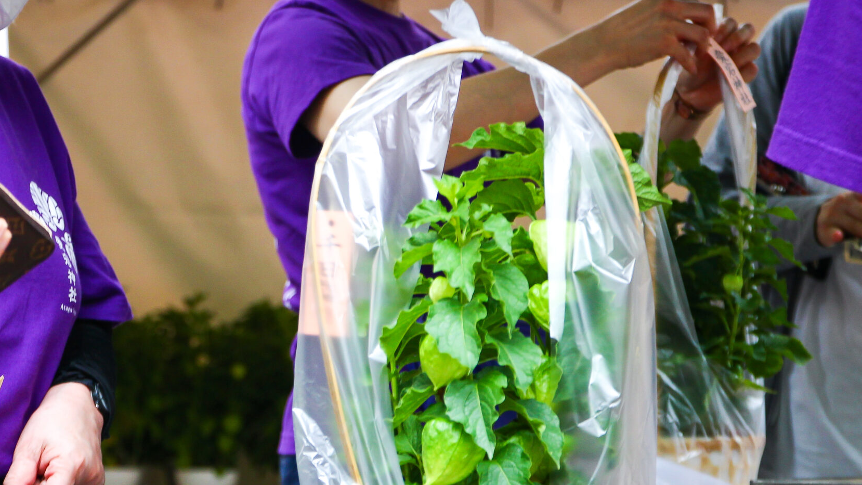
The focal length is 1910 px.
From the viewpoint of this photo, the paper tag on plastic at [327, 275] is 1.5 m away.
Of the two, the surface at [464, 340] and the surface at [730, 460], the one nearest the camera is the surface at [464, 340].
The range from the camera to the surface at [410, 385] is 1.5 m.
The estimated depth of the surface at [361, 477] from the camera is 1.5 m.
